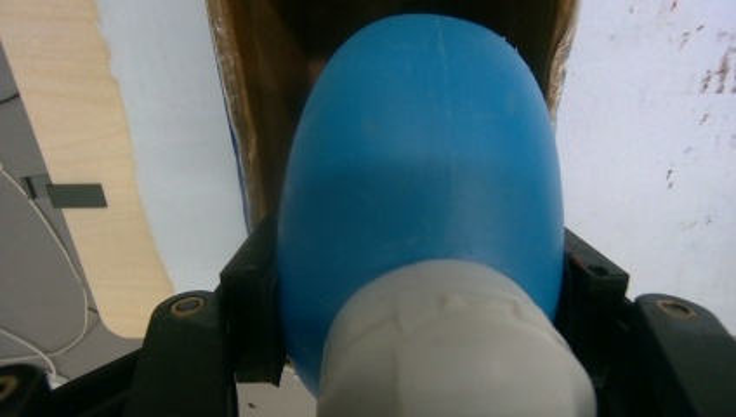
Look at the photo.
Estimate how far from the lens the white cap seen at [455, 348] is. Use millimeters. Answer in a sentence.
Its depth is about 51 mm.
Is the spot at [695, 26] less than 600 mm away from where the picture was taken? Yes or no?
Yes
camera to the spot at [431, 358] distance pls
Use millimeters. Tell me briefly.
Somewhere near 51 mm.
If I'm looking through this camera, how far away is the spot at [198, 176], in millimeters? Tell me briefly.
306 mm, roughly.
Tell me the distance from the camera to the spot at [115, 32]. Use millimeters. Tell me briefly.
Somewhere near 264 mm.
